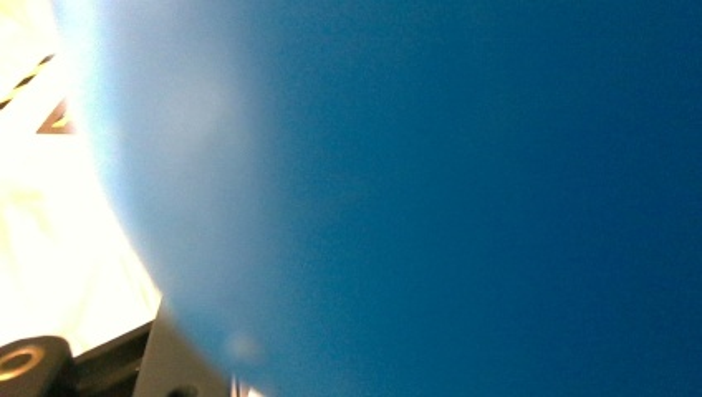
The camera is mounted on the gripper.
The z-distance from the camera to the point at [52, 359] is 0.06 m.
